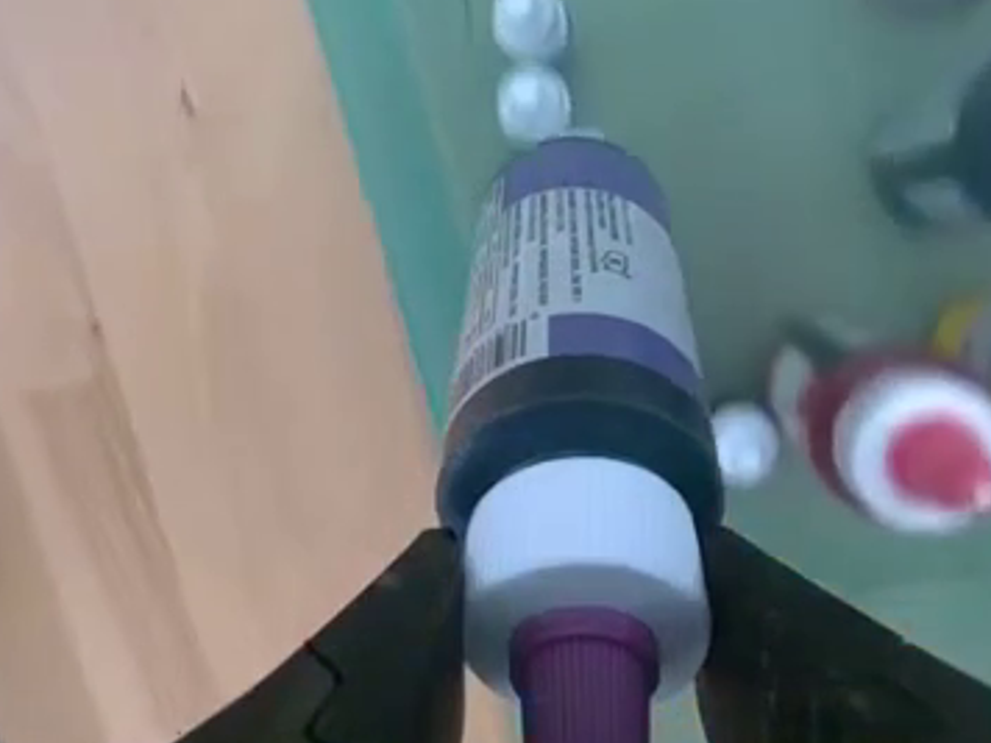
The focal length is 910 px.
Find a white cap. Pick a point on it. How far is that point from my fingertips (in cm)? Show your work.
Where the fingertips would meet: pixel (575, 590), depth: about 10.9 cm
White cap: pixel (533, 87), depth: about 20.4 cm
Ahead = object depth - fingertip depth = 20.4 - 10.9 = 9.5 cm
Right of the fingertips: about 0.0 cm
Down from the fingertips: about -9.7 cm
Distance = sqrt(ahead^2 + right^2 + down^2) = sqrt(9.5^2 + 0.0^2 + (-9.7)^2) = 13.6 cm
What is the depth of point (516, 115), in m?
0.206
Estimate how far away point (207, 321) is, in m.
0.275
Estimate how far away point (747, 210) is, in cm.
24.3
